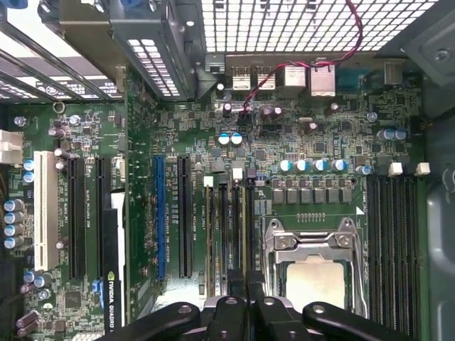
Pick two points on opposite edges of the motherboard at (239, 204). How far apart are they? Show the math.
Actual size ≈ 30.8 cm
Edges: (22, 207), (423, 202)
Size in pixels = √((423 - 22)² + (207 - 202)²) = 401 px
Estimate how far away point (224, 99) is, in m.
0.22
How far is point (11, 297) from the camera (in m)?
0.20
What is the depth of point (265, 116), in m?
0.21
